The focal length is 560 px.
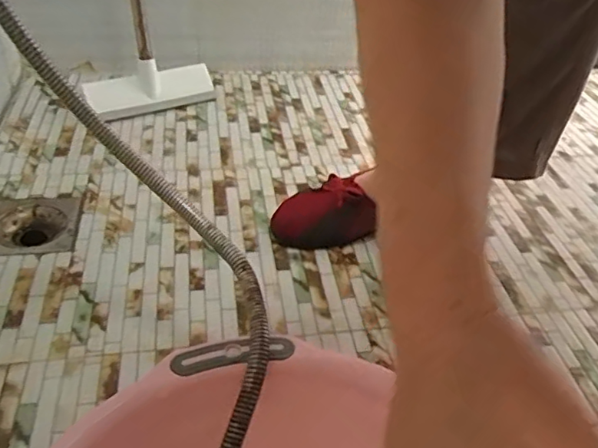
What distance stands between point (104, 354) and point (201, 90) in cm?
52.3

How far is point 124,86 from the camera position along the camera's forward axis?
883 millimetres

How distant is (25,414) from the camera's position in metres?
0.481

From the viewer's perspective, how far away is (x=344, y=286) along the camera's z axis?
61.8cm

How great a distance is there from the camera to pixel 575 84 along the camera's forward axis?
535mm

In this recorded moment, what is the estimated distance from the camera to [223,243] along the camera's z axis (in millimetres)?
445

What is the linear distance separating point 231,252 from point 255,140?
425 millimetres

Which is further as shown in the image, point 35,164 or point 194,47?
point 194,47

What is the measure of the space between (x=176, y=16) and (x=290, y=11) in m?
0.225

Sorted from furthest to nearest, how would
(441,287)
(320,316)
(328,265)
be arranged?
(328,265) → (320,316) → (441,287)

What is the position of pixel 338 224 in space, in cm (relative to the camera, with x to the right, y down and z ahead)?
(4.7, 0.0, 67.4)

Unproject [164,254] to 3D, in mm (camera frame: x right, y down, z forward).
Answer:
(-152, 34, 640)

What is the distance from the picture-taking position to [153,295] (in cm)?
59.0

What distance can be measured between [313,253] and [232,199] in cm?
14.2

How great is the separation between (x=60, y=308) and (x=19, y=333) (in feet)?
0.139

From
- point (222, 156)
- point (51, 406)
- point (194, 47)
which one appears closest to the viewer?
point (51, 406)

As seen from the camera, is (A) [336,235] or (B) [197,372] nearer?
(B) [197,372]

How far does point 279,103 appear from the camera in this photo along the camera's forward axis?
0.936 meters

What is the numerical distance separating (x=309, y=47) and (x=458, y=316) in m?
0.933

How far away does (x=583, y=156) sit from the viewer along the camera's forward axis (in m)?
0.846

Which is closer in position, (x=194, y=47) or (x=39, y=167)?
(x=39, y=167)

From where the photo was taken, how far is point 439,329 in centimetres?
19.3

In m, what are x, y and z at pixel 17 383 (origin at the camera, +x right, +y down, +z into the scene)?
(-0.250, 0.141, 0.506)
